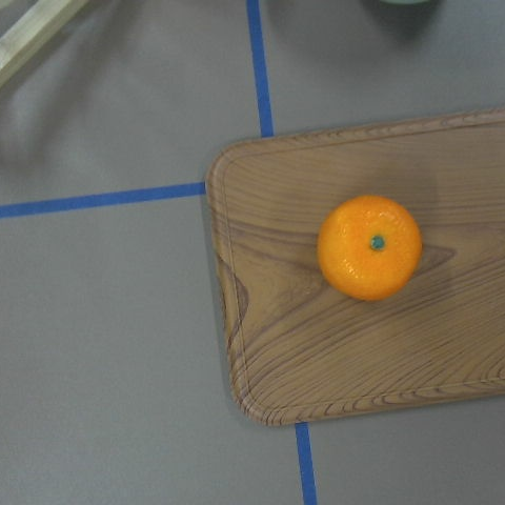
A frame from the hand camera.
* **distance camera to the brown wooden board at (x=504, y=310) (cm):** 37.9
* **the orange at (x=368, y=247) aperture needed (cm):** 6.9
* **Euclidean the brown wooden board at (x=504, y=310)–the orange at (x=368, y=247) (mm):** 135
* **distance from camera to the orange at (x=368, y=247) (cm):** 32.6
